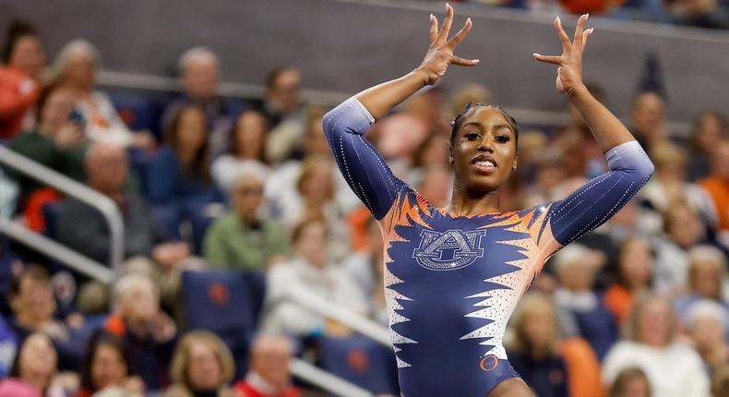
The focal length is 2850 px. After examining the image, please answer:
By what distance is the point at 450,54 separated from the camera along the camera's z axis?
8406 millimetres

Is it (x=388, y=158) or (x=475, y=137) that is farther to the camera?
(x=388, y=158)

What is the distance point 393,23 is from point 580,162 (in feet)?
8.38

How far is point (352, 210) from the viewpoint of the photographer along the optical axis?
18.5 metres

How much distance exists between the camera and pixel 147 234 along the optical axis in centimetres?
1645

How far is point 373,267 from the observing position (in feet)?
55.2

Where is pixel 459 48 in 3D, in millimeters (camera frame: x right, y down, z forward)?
(718, -1138, 21656)

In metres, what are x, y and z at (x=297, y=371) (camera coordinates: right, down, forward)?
(-0.36, 0.94, 15.57)

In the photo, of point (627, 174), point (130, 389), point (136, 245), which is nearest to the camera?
point (627, 174)

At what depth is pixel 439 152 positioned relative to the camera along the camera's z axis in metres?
18.8

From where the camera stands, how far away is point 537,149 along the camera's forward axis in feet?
66.1

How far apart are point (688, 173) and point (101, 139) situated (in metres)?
6.33

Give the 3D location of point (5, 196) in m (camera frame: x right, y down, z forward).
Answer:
(-2.04, -0.01, 16.23)

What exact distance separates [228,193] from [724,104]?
23.8ft

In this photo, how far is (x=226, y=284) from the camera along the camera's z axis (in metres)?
15.8

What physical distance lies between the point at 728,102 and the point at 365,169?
1644cm

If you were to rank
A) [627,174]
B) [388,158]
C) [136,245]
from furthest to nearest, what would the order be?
[388,158]
[136,245]
[627,174]

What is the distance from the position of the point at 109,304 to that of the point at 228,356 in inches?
45.5

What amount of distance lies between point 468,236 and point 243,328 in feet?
26.3

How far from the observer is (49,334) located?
47.6 feet

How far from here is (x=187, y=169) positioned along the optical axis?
18.0m

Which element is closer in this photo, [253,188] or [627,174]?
[627,174]

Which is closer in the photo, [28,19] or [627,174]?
[627,174]
